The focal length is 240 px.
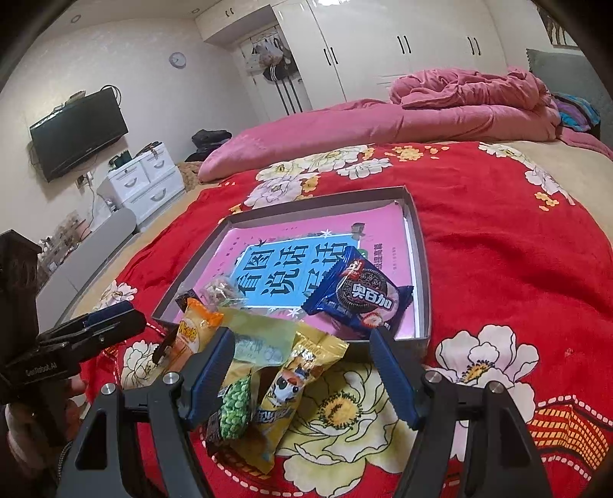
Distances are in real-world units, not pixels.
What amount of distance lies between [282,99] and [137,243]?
3116 millimetres

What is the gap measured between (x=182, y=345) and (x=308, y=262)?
6.54 inches

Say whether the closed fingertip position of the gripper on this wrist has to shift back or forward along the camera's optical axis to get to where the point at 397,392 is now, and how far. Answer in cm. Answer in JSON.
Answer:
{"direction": "back", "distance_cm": 5.3}

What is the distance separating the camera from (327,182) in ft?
1.334

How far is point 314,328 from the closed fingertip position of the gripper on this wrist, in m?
0.025

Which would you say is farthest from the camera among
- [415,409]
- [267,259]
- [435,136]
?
[435,136]

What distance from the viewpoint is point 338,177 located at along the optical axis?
40.0cm

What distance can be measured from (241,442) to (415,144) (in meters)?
0.599

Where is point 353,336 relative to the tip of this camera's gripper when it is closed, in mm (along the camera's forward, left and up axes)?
(34, -35, -13)

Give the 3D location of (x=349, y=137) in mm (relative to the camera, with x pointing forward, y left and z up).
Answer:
(575, -127, 365)

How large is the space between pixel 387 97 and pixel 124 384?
279.0cm

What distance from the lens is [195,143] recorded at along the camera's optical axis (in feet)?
6.525

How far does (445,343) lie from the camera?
0.150m

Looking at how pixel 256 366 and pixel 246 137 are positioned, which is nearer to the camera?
pixel 256 366

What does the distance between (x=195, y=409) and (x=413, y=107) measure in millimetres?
771

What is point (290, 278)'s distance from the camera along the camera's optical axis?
0.267m

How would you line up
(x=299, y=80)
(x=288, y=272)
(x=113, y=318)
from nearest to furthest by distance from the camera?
(x=113, y=318), (x=288, y=272), (x=299, y=80)

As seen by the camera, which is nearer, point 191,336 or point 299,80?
point 191,336

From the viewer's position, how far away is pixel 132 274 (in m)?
0.430

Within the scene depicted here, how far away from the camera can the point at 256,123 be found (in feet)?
9.538

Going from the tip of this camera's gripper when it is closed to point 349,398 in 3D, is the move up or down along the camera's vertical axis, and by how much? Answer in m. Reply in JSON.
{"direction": "down", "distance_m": 0.056}

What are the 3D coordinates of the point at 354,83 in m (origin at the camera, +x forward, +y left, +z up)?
(1.881, -0.534, 1.954)

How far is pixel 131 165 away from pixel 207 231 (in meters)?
1.354

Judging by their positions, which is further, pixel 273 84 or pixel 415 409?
pixel 273 84

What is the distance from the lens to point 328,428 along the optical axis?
0.442ft

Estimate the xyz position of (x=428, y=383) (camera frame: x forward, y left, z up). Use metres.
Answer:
(0.068, -0.044, -0.041)

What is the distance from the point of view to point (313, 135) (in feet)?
2.020
